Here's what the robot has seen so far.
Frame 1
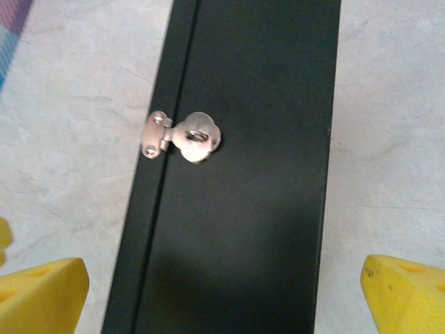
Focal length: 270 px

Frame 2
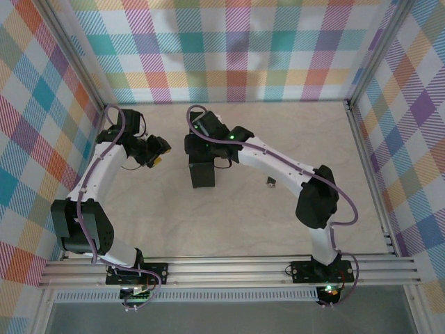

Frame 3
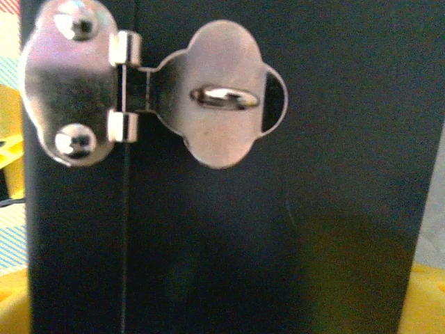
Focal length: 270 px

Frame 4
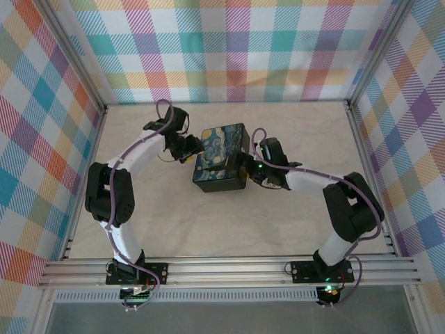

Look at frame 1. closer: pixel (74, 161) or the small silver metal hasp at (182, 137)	The small silver metal hasp at (182, 137).
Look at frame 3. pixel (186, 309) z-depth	6.8 cm.
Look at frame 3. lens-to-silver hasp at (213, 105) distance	6.1 cm.
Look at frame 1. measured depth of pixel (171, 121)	12.9 cm.
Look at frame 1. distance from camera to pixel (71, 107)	39.6 cm.
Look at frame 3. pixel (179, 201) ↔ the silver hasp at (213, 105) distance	2.3 cm.
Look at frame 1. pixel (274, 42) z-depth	12.0 cm.
